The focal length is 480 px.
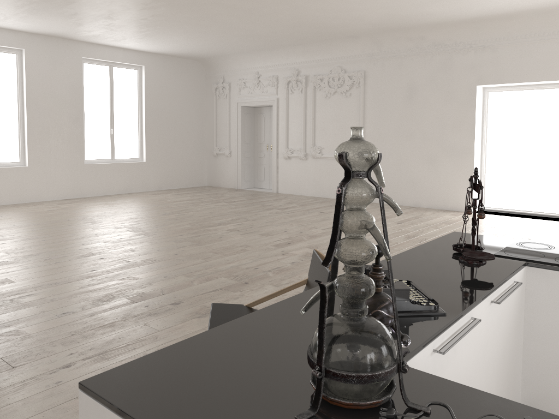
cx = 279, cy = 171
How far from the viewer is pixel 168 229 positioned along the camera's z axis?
25.8 ft

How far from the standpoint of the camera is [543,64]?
8973 mm

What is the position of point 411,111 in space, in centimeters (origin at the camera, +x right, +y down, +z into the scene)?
(292, -131, 1068)

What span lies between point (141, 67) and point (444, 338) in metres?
12.9

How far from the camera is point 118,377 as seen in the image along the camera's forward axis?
1.25 metres

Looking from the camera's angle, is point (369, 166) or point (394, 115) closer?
point (369, 166)

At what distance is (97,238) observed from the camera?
23.5 feet

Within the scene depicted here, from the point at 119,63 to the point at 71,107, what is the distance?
1.86 meters

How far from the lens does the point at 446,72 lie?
10.1m

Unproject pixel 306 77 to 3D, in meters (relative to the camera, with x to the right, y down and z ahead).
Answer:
(0.70, -2.42, 12.45)

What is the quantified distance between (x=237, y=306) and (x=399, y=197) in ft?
27.4

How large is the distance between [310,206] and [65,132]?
6.13m

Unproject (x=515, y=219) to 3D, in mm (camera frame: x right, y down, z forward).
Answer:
(4451, 920, 9118)

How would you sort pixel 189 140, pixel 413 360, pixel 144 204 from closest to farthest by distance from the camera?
pixel 413 360 < pixel 144 204 < pixel 189 140

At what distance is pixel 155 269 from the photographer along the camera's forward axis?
5503 millimetres

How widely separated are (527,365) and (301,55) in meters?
10.7

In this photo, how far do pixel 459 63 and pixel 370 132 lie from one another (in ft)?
8.14

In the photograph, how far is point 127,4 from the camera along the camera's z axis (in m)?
8.43

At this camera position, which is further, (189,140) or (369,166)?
(189,140)

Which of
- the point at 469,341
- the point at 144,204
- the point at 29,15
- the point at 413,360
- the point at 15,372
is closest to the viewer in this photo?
the point at 413,360

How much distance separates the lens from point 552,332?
240 cm

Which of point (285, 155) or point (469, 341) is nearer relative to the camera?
point (469, 341)

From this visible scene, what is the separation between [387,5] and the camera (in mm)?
8356
